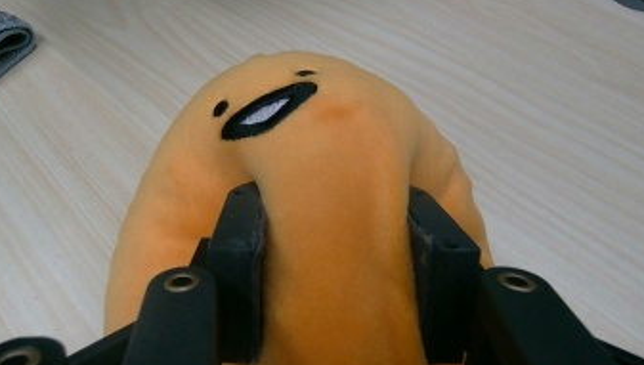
the orange plush seen at <316, 150> ↔ the spot at <620, 111> distance:
10 inches.
distance the spot at <98, 218> to the spot at <211, 113>:
5 inches.
the spot at <463, 41> distance to camera:
11 inches.
lens-to-orange plush seen at <316, 150> distance:
4 inches.
measured depth of the spot at <98, 218>:
8 inches.
the spot at <539, 16> z-depth:
12 inches.
the spot at <85, 304> range from camera:
7 inches.
